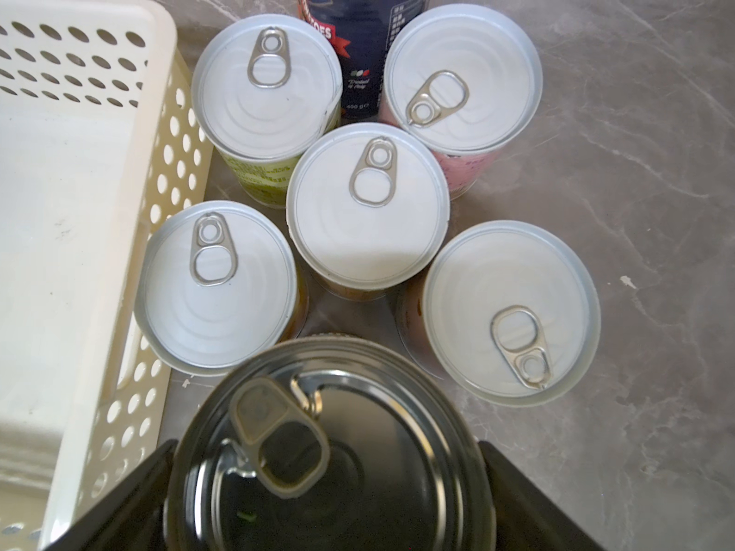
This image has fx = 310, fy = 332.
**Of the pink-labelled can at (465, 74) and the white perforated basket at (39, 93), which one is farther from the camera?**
white perforated basket

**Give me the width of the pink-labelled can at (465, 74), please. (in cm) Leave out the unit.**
7.3

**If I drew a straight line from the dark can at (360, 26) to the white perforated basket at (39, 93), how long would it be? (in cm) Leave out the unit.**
21.5

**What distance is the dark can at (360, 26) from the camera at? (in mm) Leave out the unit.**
151

